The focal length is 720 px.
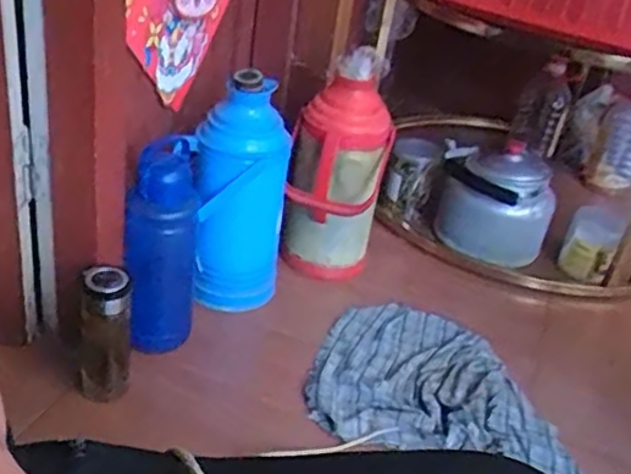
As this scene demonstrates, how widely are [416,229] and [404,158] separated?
0.156 meters

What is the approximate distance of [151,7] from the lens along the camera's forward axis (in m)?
0.975

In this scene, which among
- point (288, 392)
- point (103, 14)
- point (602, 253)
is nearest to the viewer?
point (103, 14)

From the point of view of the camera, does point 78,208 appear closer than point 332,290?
Yes

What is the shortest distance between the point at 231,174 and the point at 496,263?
0.642m

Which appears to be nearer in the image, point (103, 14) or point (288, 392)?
point (103, 14)

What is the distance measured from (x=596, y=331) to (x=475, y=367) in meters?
0.364

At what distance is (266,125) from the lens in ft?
3.440

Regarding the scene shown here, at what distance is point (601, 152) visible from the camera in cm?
192.2

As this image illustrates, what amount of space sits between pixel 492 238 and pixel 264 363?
22.35 inches

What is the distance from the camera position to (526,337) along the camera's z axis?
130.8cm

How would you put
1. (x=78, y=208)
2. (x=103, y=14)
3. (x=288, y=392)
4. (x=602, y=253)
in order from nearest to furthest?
1. (x=103, y=14)
2. (x=78, y=208)
3. (x=288, y=392)
4. (x=602, y=253)

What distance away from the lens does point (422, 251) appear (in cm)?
139.1

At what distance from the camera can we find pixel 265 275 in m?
1.176

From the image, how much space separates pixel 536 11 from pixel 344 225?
1.403 ft

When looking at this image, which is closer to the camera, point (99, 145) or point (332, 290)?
point (99, 145)

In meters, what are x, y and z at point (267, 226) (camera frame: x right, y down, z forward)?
(-0.077, -0.017, 1.154)

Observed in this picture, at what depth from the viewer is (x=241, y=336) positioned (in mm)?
1140

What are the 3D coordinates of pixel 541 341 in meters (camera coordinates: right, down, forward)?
(0.396, 0.184, 1.291)

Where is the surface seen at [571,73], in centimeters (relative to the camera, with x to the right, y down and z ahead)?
(54.7, -34.9, 157.4)

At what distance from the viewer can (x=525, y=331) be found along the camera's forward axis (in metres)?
1.318

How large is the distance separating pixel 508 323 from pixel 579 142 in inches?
30.87

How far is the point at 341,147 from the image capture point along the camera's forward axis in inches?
46.36
